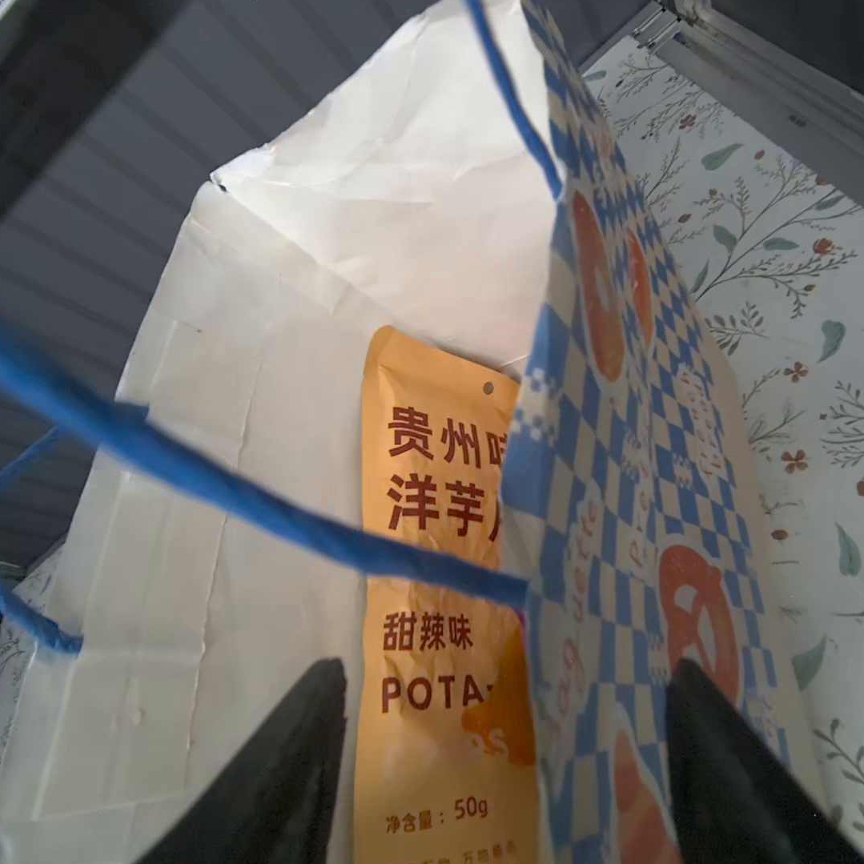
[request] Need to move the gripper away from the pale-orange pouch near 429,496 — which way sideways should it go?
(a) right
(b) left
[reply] a
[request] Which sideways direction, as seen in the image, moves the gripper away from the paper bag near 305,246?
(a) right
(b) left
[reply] a
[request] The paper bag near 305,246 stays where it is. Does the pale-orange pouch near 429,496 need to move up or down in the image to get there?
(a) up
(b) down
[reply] a
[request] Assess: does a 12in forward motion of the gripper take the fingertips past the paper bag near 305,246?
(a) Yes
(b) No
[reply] a
